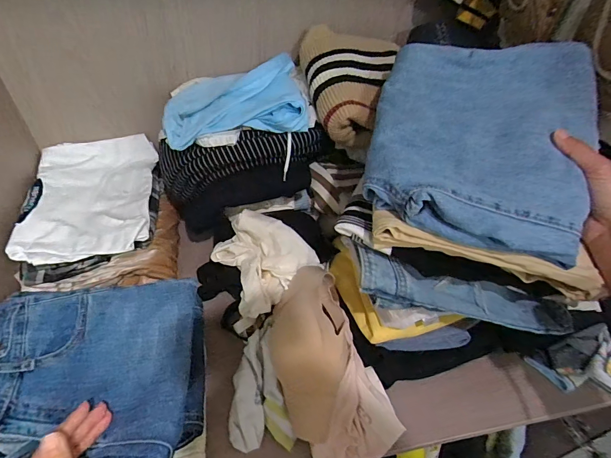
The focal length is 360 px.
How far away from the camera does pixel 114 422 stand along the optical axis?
375mm

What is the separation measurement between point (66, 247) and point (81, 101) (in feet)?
0.865

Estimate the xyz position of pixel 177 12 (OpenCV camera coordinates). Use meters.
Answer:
(-0.197, -0.334, 0.553)

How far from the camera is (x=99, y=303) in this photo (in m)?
0.459

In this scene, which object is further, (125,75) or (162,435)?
(125,75)

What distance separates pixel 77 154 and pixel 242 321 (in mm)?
441

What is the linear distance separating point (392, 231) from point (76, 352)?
1.257 feet

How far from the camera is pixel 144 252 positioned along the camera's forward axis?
22.67 inches

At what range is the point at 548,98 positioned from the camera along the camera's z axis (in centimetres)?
40.1

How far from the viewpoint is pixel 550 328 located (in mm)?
398

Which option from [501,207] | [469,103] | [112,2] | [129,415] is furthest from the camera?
[112,2]

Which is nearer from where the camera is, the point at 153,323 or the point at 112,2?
the point at 153,323

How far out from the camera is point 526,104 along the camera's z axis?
1.346 ft

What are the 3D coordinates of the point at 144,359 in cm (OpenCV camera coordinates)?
(-18.9, 15.3, 42.5)

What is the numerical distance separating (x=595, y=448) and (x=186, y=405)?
741 millimetres

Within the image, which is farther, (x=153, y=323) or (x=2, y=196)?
(x=2, y=196)

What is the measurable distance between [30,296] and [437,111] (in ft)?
1.816

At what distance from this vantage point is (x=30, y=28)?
53.4 cm

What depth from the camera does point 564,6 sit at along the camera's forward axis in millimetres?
447

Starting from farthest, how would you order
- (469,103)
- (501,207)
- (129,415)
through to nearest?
(469,103), (129,415), (501,207)

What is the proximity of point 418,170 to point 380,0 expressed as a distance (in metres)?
0.411

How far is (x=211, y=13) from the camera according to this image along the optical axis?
0.562m

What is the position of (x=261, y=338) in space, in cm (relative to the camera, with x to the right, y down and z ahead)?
(-5.9, 14.8, 49.4)
